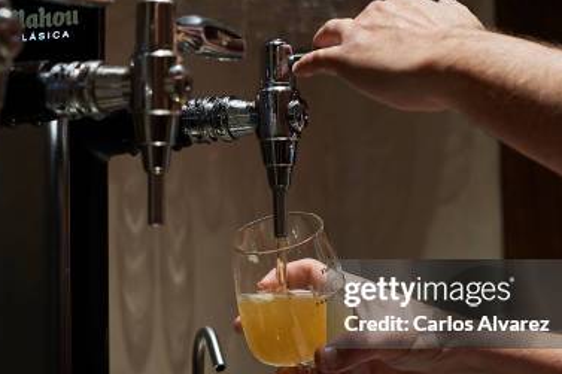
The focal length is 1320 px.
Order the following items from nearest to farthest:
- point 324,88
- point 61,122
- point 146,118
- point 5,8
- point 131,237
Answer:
point 5,8, point 146,118, point 61,122, point 131,237, point 324,88

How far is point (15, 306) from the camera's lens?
110cm

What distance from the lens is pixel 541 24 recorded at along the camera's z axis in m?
3.58

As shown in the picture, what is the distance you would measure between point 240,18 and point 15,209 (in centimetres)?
128

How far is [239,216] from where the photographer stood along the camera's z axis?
288 centimetres

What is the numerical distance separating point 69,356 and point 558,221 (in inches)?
106

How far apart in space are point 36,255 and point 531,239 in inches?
106

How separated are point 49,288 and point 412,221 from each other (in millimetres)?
2802

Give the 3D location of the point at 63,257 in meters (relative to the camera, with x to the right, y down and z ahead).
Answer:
(-0.18, 0.06, 1.11)

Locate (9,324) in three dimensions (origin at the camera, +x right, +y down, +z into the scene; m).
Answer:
(-0.23, 0.12, 1.10)

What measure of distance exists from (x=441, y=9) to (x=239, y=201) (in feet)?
5.58

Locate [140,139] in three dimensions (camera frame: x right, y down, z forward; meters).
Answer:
(-0.10, -0.03, 0.93)

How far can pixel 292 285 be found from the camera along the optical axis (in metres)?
1.28

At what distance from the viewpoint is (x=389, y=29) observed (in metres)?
1.14

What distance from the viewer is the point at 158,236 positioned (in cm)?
254

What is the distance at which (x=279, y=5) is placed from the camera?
224 centimetres

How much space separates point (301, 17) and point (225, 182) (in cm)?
57

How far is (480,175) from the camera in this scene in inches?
150

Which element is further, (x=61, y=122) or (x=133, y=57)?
(x=61, y=122)

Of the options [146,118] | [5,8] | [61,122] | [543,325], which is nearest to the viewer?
[5,8]

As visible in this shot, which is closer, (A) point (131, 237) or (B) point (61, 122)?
(B) point (61, 122)

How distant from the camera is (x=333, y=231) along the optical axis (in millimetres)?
3668

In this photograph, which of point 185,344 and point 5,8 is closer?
point 5,8
